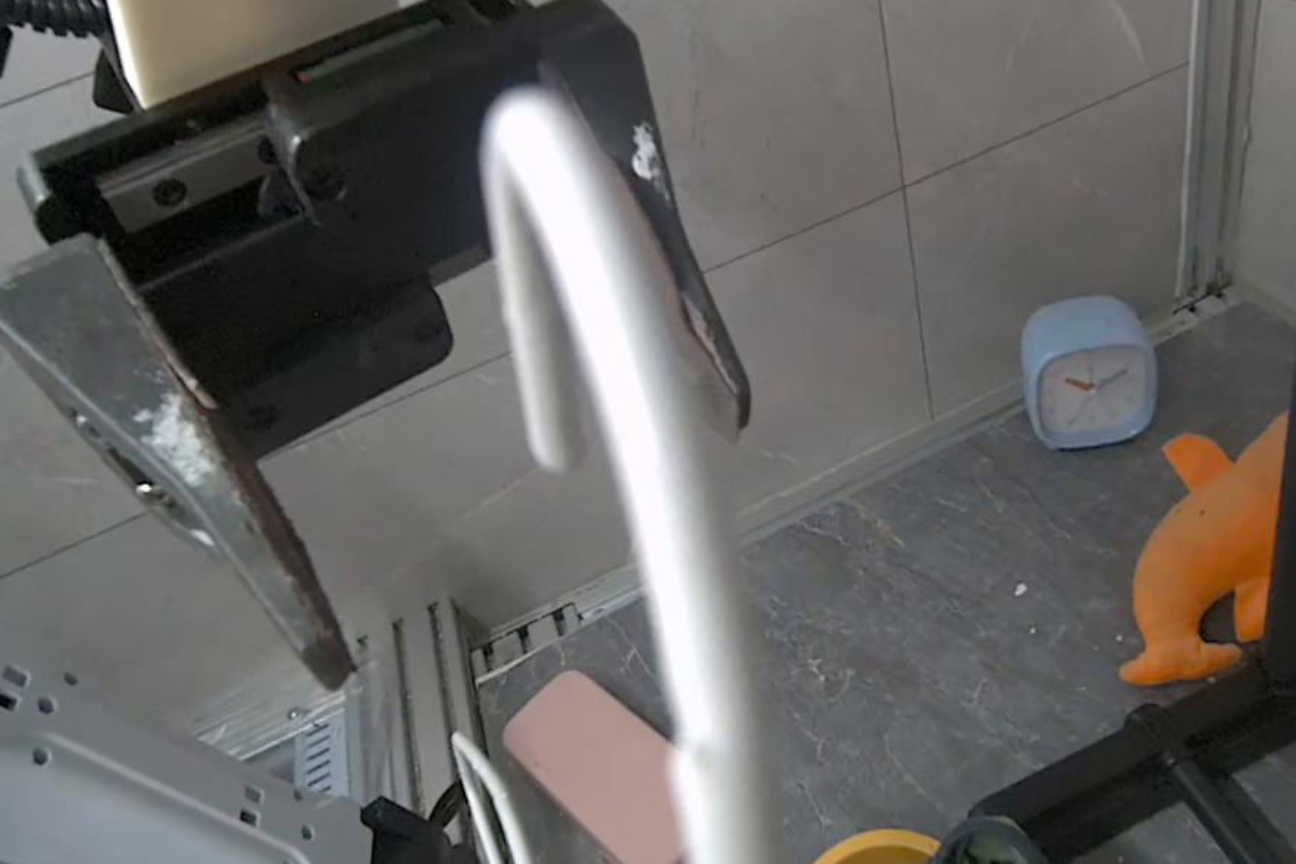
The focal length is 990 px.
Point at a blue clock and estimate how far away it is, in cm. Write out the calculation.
Pixel: (1086, 346)
Endpoints: (1082, 299), (1096, 445)
Span in the image = sqrt((1096 - 1082)^2 + (445 - 299)^2) = 147 px
Real span ≈ 10.3 cm
Depth = focal length * real span / span in the image = 990 * 10.3 / 147 = 69.4 cm
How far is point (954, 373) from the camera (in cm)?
86.3
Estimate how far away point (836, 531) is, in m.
0.752
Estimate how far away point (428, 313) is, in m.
0.227
